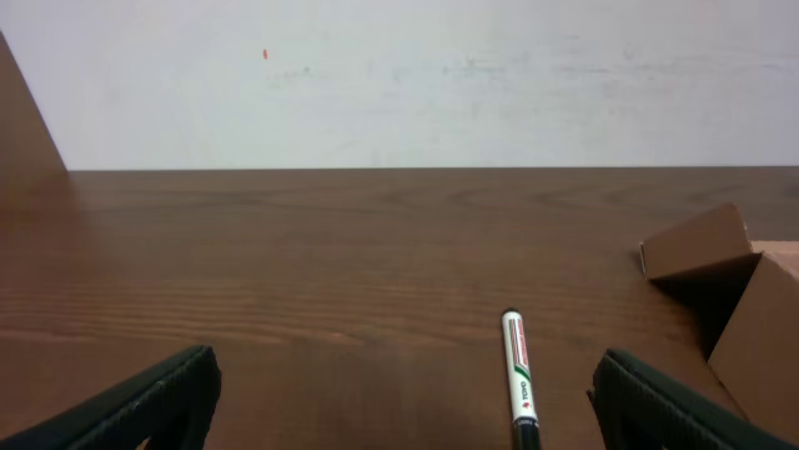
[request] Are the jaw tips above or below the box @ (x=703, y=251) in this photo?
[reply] below
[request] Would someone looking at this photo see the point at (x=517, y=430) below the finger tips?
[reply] yes
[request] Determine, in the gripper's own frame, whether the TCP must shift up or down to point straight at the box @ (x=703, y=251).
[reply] down
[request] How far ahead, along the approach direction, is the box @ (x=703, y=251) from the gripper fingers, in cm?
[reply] 19.1 centimeters
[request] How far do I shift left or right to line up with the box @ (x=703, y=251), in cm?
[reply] 22.6 centimeters right
